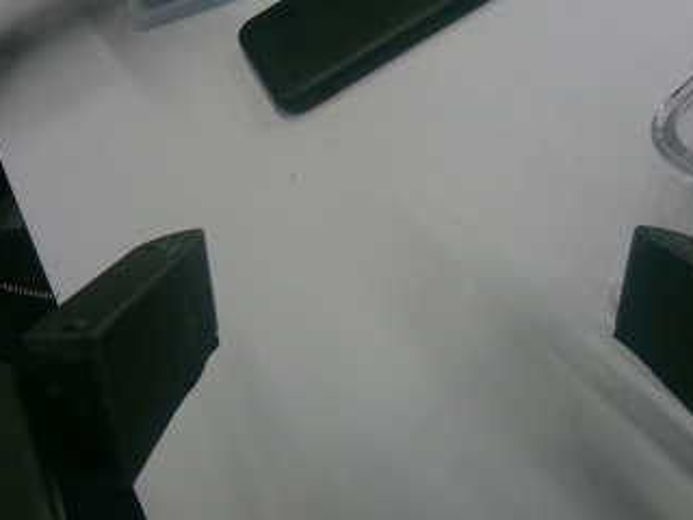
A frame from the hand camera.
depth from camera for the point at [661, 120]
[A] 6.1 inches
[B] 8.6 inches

A

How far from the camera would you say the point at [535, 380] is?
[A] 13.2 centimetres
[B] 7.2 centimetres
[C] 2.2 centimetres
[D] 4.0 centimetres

A

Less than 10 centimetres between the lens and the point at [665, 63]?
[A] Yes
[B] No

B

